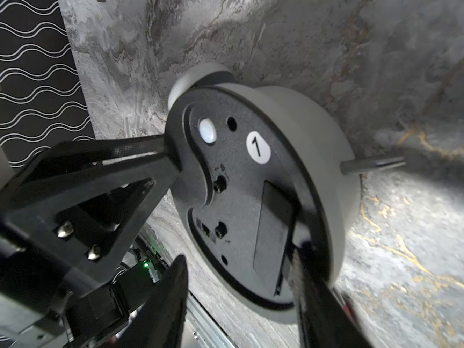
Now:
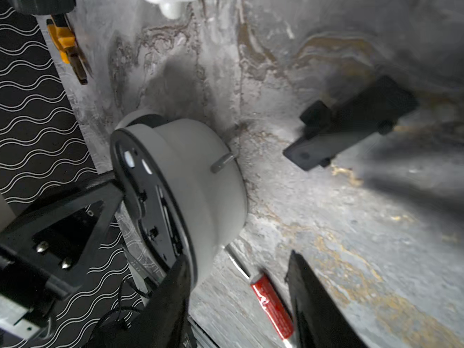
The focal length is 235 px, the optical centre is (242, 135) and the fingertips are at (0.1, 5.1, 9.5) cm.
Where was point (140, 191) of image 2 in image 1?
[212, 175]
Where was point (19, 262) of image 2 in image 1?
[32, 248]
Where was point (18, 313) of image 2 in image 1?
[26, 319]
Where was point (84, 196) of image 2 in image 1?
[130, 170]
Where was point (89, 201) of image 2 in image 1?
[135, 177]
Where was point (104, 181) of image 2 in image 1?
[154, 151]
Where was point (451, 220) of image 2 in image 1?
out of view
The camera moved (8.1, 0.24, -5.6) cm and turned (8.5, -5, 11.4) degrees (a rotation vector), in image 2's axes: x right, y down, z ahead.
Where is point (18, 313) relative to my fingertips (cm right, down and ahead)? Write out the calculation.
In image 1: (26, 319)
Lens distortion: small
Corrected for the turn = (26, 319) rotated by (-8.5, 5, -11.4) degrees = (78, 409)
Disparity in y = 409 − 313 = 96 px
Pixels from centre = 409 − 135 = 274 px
Depth = (focal length × move down − pixels from centre × move ahead) / disparity = (235 × 0.24 − 274 × (-5.6)) / 96 = (56.4 − (-1534.4)) / 96 = 1590.8 / 96 = 16.6 cm
Right of the camera ≈ -15.9 cm
Down from the camera ≈ 11.8 cm
From the fingertips = (right, down, depth) − fingertips = (-15.9, 11.8, 16.6) − (0.1, 5.1, 9.5) = (-16.0, 6.7, 7.1) cm
Between the fingers? no
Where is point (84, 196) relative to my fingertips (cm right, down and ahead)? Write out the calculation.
In image 1: (130, 170)
Lens distortion: small
Corrected for the turn = (130, 170) rotated by (-8.5, 5, -11.4) degrees = (163, 224)
Disparity in x = 163 − 84 = 79 px
Pixels from centre = 163 − 242 = -79 px
Depth = (focal length × move right − pixels from centre × move ahead) / disparity = (235 × 8.1 − (-79) × (-5.6)) / 79 = (1903.5 − 442.4) / 79 = 1461.1 / 79 = 18.5 cm
Right of the camera ≈ -12.4 cm
Down from the camera ≈ 4.5 cm
From the fingertips = (right, down, depth) − fingertips = (-12.4, 4.5, 18.5) − (0.1, 5.1, 9.5) = (-12.5, -0.6, 9.0) cm
Between the fingers? no
